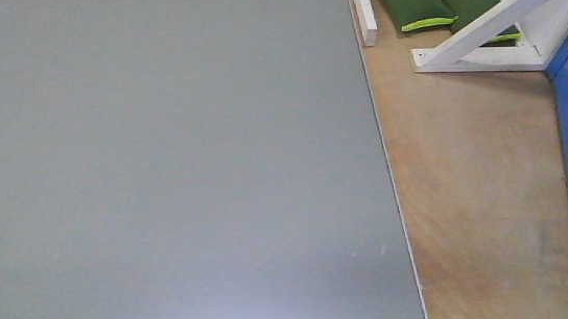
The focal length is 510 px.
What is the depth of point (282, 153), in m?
1.506
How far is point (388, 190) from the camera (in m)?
1.428
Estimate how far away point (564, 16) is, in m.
1.512
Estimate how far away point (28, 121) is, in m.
1.612
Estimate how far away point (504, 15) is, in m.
1.493
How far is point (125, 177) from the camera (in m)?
1.451
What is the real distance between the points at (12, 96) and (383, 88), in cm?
120.1
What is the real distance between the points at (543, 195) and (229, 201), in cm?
84.3
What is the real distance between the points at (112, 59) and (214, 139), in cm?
48.5
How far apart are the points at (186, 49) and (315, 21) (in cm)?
47.7
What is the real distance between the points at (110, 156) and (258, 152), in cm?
43.4
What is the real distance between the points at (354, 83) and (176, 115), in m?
0.581
